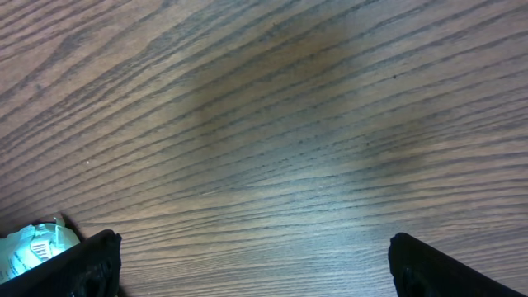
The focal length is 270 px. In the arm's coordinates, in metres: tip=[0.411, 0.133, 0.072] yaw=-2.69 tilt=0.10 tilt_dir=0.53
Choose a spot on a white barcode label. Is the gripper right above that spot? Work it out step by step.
White barcode label: pixel (39, 247)
Where the gripper would land: (274, 151)
Offset right in the image ≈ -0.175 m
Offset up in the image ≈ -0.082 m
Image right, in the arm's axes = (cos(yaw), sin(yaw)) = (cos(-2.69), sin(-2.69)) = (-0.900, -0.436)
Image up, in the arm's axes = (-sin(yaw), cos(yaw)) = (0.436, -0.900)
Move = offset right × image right + offset up × image up = -0.175 × (-0.900, -0.436) + (-0.082) × (0.436, -0.900) = (0.122, 0.150) m
Target = tip + move = (0.411, 0.133) + (0.122, 0.150) = (0.533, 0.283) m
Length of the move = √(0.122² + 0.150²) = 0.193 m
Lined up (within 0.02 m)? 0.193 ≥ 0.02, so no
